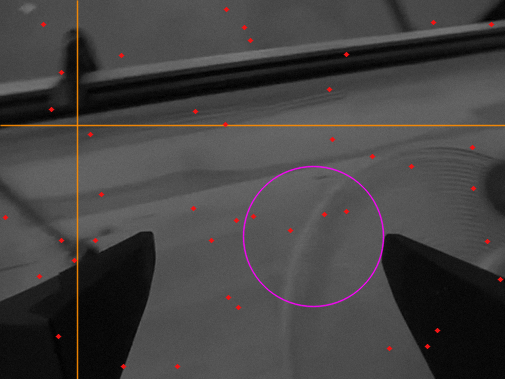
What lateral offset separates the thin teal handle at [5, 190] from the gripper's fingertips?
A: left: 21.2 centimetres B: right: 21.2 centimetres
A
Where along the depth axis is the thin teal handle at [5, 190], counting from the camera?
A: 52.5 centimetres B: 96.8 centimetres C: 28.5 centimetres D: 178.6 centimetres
C
